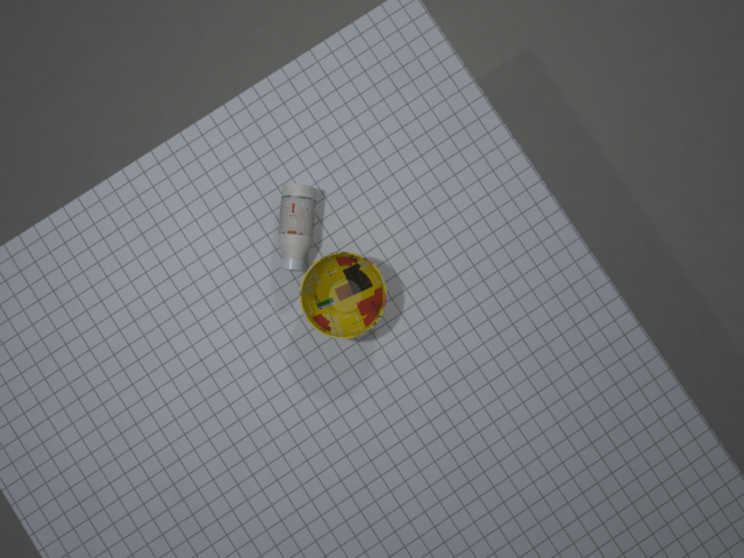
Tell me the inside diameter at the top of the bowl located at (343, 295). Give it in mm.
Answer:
103
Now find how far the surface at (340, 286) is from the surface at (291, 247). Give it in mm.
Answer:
86
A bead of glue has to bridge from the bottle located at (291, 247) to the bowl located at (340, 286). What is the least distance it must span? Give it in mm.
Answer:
12
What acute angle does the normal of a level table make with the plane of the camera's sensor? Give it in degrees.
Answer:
87
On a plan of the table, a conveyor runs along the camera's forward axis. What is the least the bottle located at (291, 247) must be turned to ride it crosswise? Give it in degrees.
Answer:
86
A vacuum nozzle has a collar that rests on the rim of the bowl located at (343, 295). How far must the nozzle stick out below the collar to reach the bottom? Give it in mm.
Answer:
49
